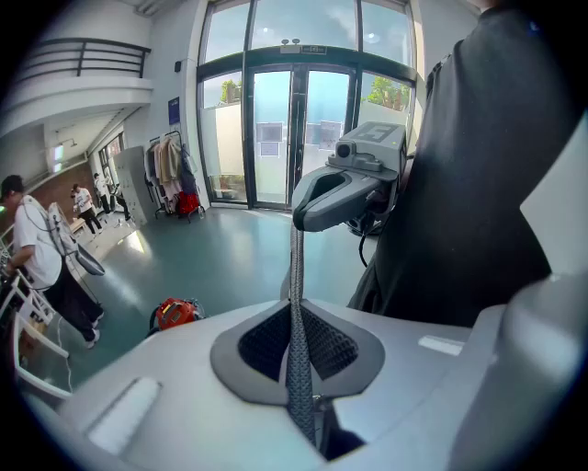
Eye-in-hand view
Which has more distance from the camera: the spot at pixel (331, 253) or the spot at pixel (276, 227)? The spot at pixel (276, 227).
The spot at pixel (369, 178) vs the spot at pixel (264, 178): is the first one nearer the camera? Yes or no? Yes.
Which is nearest the camera out of the spot at pixel (282, 162) and the spot at pixel (241, 262)? The spot at pixel (241, 262).
